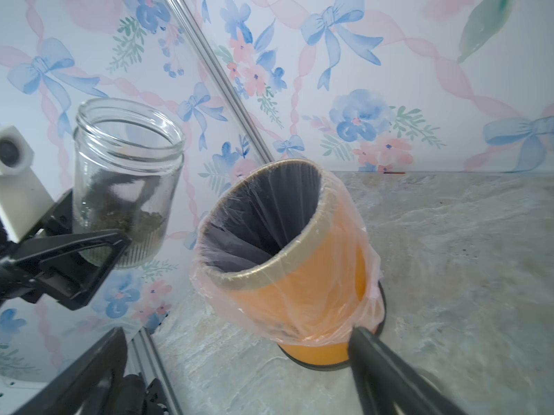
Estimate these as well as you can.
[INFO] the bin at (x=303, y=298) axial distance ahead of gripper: 15.0 cm
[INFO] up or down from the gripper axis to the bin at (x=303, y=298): Down
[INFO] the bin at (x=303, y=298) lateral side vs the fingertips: Right
